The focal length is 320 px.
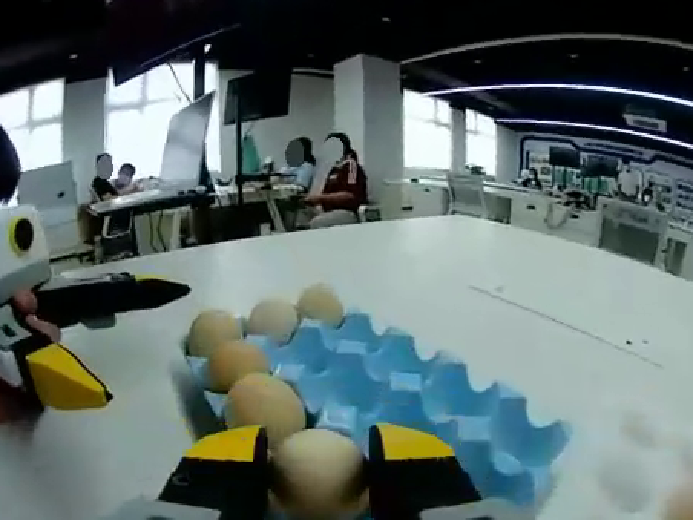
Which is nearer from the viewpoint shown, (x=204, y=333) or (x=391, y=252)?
(x=204, y=333)

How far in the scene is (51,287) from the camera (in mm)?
170

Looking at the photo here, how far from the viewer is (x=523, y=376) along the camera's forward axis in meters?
0.229

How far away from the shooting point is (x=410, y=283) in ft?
1.453

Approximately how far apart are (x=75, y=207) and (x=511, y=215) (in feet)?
16.422

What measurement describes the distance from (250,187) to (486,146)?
5.715 meters

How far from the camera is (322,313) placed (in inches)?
10.28

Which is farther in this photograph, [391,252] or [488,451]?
[391,252]

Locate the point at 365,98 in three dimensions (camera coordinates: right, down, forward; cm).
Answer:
(29.0, -216.5, 396.4)

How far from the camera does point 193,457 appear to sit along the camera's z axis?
68 millimetres

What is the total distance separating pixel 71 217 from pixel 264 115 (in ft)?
11.109

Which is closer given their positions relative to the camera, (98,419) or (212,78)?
(98,419)

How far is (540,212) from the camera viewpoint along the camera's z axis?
2.268m

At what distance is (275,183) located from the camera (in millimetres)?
2249

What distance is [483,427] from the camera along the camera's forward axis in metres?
0.134

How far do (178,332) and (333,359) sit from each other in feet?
0.615

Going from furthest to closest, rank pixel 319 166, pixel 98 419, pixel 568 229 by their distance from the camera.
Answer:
pixel 319 166, pixel 568 229, pixel 98 419

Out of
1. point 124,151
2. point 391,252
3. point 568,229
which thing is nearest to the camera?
point 391,252

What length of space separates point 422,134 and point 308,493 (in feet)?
20.143

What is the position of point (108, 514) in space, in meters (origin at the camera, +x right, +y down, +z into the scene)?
(-0.120, 0.131, 0.091)

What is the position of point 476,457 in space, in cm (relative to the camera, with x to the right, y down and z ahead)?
(6.3, 9.0, 12.2)

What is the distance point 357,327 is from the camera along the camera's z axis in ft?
0.847

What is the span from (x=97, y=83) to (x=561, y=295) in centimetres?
513.0
